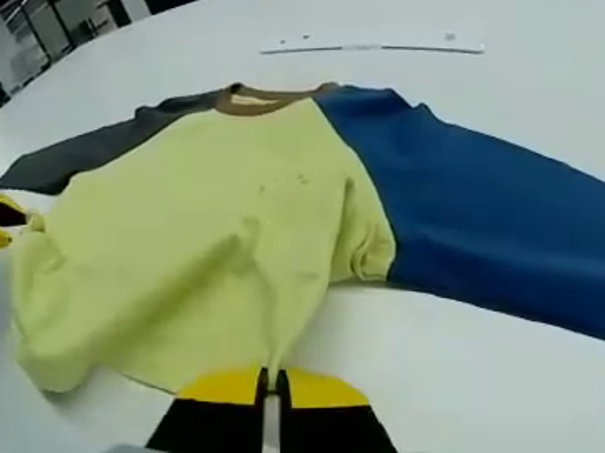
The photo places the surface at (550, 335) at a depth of 13.4 centimeters.
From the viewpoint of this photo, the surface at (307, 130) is 27.0 centimeters away.
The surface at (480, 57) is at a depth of 31.4 centimeters.
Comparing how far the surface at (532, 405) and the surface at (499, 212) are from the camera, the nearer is the surface at (532, 405).
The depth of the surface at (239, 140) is 28.6 centimeters.
